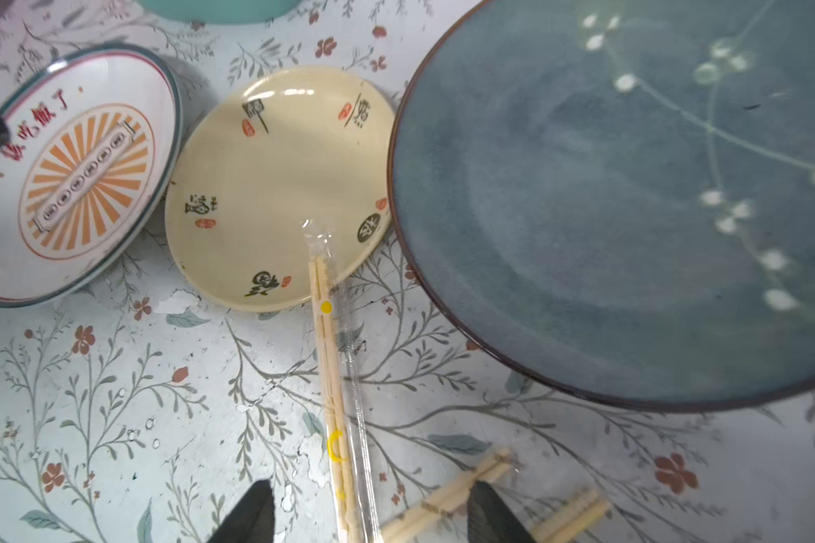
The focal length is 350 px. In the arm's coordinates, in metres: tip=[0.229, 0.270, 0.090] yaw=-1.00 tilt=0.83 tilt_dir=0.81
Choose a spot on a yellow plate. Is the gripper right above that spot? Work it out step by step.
Yellow plate: pixel (282, 161)
Where the gripper would land: (414, 475)
Error right in the picture ≈ -0.078 m
Error up in the picture ≈ 0.176 m
Picture right, in the arm's axes = (cos(yaw), sin(yaw)) = (cos(-1.00), sin(-1.00)) = (0.540, -0.841)
Picture up, in the arm's axes = (-sin(yaw), cos(yaw)) = (0.841, 0.540)
Move = error right × picture right + error up × picture up = -0.078 × (0.540, -0.841) + 0.176 × (0.841, 0.540) = (0.106, 0.161) m
Goal = tip + move = (0.229, 0.270) + (0.106, 0.161) = (0.335, 0.431) m
Length of the move = √(0.106² + 0.161²) = 0.193 m
Lined up (within 0.02 m)? 0.193 ≥ 0.02, so no
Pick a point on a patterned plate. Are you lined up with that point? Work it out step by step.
Patterned plate: pixel (89, 157)
Where the gripper would land: (414, 475)
Error right in the picture ≈ -0.242 m
Error up in the picture ≈ 0.206 m
Picture right, in the arm's axes = (cos(yaw), sin(yaw)) = (cos(-1.00), sin(-1.00)) = (0.540, -0.841)
Picture up, in the arm's axes = (-sin(yaw), cos(yaw)) = (0.841, 0.540)
Move = error right × picture right + error up × picture up = -0.242 × (0.540, -0.841) + 0.206 × (0.841, 0.540) = (0.043, 0.315) m
Goal = tip + move = (0.229, 0.270) + (0.043, 0.315) = (0.272, 0.585) m
Length of the move = √(0.043² + 0.315²) = 0.318 m
Lined up (within 0.02 m)? 0.318 ≥ 0.02, so no
